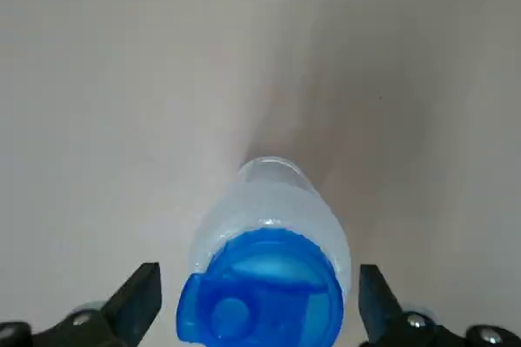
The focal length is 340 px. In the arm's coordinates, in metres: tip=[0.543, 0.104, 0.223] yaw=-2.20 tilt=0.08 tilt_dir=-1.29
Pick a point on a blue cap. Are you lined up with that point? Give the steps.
Blue cap: at (265, 302)
Spot straight below the gripper: (262, 269)
Error right in the image ≈ 0.002 m
Error up in the image ≈ -0.006 m
Image right, in the arm's axes = (cos(yaw), sin(yaw)) = (cos(-2.20), sin(-2.20)) = (-0.589, -0.808)
Image up, in the arm's axes = (-sin(yaw), cos(yaw)) = (0.808, -0.589)
Move = error right × image right + error up × image up = 0.002 × (-0.589, -0.808) + (-0.006) × (0.808, -0.589) = (-0.006, 0.002) m
New position = tip + move = (0.543, 0.104) + (-0.006, 0.002) = (0.537, 0.106) m
Distance to move = √((-0.006)² + 0.002²) = 0.006 m
Lined up (within 0.02 m)? 0.006 < 0.02, so yes
